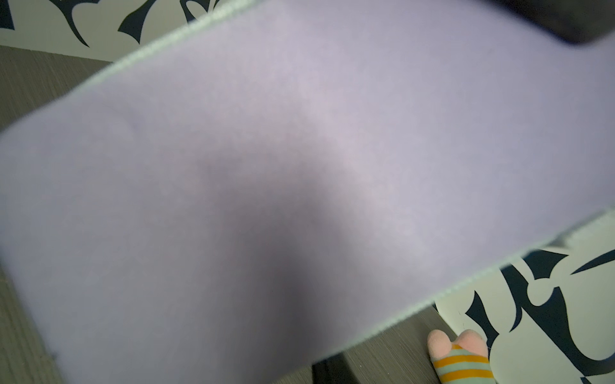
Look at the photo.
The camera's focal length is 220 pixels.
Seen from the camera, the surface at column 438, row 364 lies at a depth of 36.6cm.
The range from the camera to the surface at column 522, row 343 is 43.8cm.
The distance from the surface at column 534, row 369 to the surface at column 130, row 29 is 104.5cm.
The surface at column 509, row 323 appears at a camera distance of 44.6cm.
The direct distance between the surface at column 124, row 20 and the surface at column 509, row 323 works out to 97.3cm.
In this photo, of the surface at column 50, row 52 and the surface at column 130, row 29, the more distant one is the surface at column 130, row 29.
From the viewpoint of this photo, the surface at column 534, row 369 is 43.5cm away.
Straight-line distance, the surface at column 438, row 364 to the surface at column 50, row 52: 84.3cm.
